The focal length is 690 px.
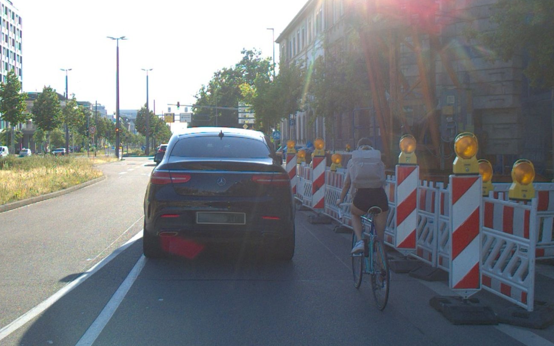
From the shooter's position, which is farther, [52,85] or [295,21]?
[295,21]

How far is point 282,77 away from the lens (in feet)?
134

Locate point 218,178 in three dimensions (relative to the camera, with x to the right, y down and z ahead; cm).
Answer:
(-71, 6, 828)

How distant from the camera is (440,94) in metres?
16.2

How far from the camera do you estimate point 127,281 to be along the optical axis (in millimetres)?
7696

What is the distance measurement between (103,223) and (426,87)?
692 centimetres

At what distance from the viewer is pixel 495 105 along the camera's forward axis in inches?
604

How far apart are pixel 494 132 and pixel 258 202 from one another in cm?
894

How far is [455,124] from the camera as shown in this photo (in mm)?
14022

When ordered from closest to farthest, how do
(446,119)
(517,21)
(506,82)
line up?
(517,21), (446,119), (506,82)

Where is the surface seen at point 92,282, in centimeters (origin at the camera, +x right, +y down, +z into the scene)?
(-206, 116, 760)

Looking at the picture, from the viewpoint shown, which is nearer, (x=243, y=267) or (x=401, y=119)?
(x=243, y=267)

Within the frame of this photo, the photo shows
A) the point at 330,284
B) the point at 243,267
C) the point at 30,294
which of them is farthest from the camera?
the point at 243,267

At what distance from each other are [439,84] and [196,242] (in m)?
9.14

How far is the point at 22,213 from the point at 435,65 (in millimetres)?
9249

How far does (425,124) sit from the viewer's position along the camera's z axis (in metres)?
14.8

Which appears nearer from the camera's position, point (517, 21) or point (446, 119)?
point (517, 21)

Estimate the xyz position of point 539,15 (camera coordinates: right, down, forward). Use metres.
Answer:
(4.08, -2.34, 10.86)

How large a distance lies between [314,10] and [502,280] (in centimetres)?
4928

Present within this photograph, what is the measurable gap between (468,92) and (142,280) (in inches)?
355

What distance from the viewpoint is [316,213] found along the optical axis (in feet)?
52.6

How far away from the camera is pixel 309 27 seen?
57.1m

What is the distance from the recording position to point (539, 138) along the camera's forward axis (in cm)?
2063
